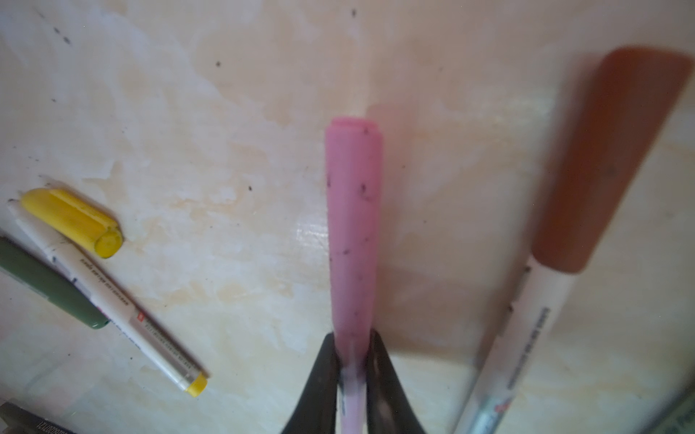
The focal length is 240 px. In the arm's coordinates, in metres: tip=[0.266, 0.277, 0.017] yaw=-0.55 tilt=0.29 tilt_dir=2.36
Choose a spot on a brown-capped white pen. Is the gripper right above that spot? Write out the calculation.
Brown-capped white pen: pixel (609, 161)
Where the gripper would land: (348, 344)
Offset right in the image ≈ 0.055 m
Offset up in the image ≈ 0.073 m
Image right, in the arm's axes = (cos(yaw), sin(yaw)) = (cos(-0.55), sin(-0.55)) = (0.853, -0.523)
Image up, in the arm's axes = (-sin(yaw), cos(yaw)) = (0.523, 0.853)
Move = offset right × image right + offset up × image up = 0.055 × (0.853, -0.523) + 0.073 × (0.523, 0.853) = (0.085, 0.034) m
Target = tip + move = (0.266, 0.277) + (0.085, 0.034) = (0.351, 0.311) m
Length of the move = √(0.085² + 0.034²) = 0.092 m
Lined up (within 0.02 m)? 0.092 ≥ 0.02, so no
